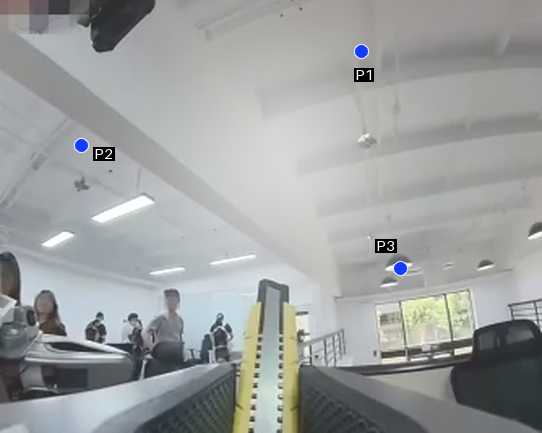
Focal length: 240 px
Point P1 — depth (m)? 2.30
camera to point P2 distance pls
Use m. 3.01
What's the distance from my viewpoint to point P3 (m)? 4.26
